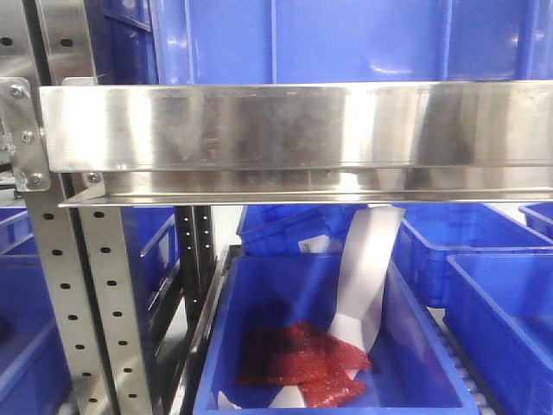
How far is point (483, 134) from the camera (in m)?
0.347
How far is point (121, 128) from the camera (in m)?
0.348
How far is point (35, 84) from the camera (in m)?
0.451
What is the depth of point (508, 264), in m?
0.984
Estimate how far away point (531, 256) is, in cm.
99.2
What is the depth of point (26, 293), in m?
0.966
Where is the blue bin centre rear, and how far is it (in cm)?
(273, 228), 100.1 cm
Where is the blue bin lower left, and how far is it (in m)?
(29, 338), 0.993 m
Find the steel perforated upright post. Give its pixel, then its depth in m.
(112, 271), 0.553 m
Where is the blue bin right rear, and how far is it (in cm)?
(426, 233), 142.9 cm
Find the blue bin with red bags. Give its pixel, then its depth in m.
(244, 294), 0.983 m
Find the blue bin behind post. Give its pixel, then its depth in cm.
(155, 255), 111.1 cm
